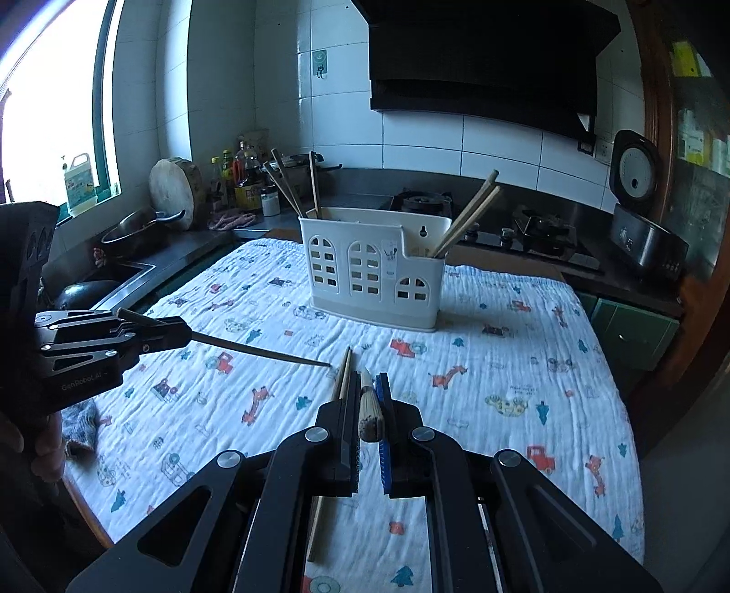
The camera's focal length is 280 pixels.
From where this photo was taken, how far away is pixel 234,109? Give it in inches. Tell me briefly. About 37.1 inches.
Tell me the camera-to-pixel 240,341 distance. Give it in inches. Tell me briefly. It's roughly 14.1 inches from the lens.
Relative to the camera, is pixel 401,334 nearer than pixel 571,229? Yes
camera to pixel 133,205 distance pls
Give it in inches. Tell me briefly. About 33.0 inches from the camera.
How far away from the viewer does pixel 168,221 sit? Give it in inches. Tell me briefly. Around 29.1 inches.
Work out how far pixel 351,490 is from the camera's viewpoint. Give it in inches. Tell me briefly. Somewhere near 2.5 inches.
